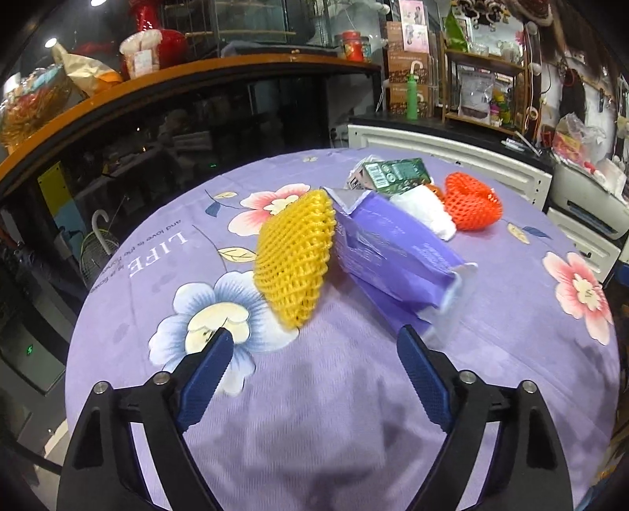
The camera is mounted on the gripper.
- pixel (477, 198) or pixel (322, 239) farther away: Pixel (477, 198)
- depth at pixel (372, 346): 171 millimeters
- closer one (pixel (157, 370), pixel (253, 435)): Pixel (253, 435)
